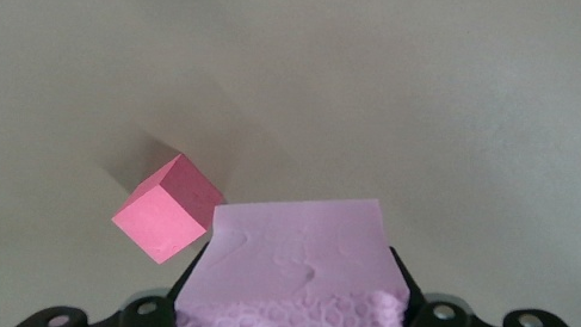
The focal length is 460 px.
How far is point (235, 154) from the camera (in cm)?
43.8
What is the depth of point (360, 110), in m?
0.42
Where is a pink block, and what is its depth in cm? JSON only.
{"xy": [167, 213], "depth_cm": 39.2}
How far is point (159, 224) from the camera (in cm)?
39.5
